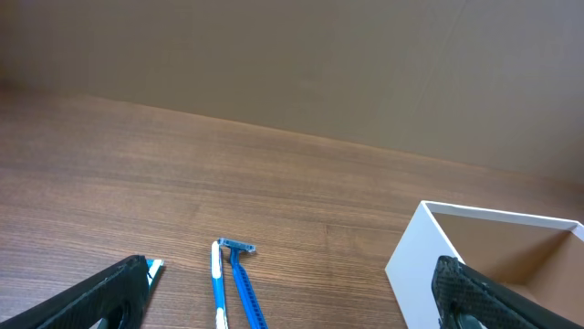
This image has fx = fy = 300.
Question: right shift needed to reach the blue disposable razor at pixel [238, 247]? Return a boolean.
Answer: false

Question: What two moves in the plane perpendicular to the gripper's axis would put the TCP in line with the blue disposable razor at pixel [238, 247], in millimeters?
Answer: It's 55 millimetres to the left and 139 millimetres down.

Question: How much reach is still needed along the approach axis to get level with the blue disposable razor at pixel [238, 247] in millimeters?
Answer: 168 millimetres from the fingertips.

